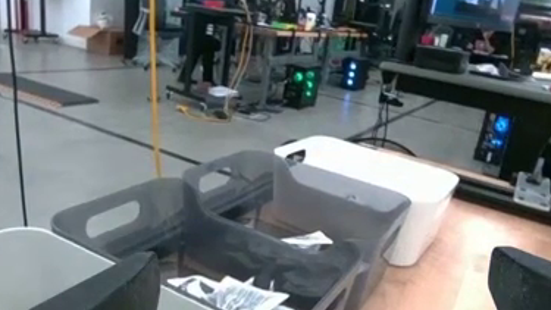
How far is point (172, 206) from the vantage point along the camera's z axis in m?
0.42

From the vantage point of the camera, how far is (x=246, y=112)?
3663 millimetres

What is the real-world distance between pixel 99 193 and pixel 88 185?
10.0 cm

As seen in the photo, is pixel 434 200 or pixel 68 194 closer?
pixel 434 200

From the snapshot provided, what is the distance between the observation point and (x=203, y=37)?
3.59 meters

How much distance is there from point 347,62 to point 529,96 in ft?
11.88

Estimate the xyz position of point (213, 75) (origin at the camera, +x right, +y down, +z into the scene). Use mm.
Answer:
(-480, -612, 3744)

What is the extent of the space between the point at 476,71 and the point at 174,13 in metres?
2.63

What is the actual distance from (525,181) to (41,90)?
3441 mm

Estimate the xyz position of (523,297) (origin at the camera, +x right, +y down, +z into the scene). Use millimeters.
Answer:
(49, 28, 92)

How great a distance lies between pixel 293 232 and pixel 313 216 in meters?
0.03

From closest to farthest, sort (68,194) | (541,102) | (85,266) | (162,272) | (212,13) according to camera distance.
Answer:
1. (85,266)
2. (162,272)
3. (541,102)
4. (68,194)
5. (212,13)

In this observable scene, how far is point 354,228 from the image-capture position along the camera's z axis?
48.8 centimetres

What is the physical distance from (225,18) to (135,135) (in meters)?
1.20

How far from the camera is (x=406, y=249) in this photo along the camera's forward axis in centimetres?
48.6

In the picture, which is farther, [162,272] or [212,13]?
[212,13]

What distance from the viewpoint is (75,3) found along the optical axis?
470.1 centimetres

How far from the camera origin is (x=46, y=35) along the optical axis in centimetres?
488.2

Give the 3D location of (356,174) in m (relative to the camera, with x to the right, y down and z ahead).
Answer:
(0.097, 0.023, 0.571)

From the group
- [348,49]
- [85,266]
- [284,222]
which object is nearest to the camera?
[85,266]

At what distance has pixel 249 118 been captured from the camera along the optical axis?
11.590ft

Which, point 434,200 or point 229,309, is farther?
point 434,200

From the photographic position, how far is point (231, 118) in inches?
136.60
